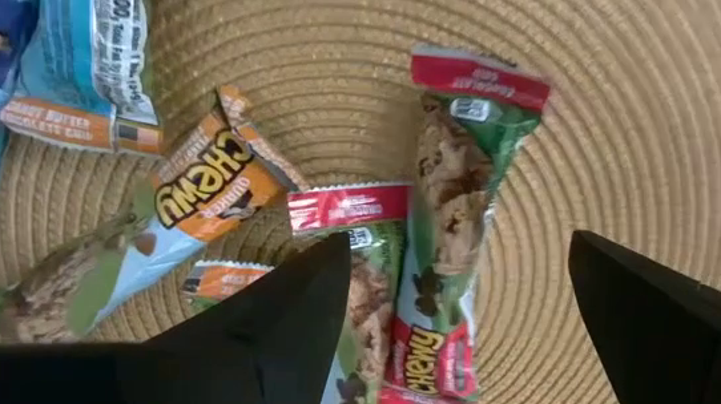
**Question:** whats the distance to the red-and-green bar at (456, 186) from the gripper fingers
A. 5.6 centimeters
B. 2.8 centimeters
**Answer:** B. 2.8 centimeters

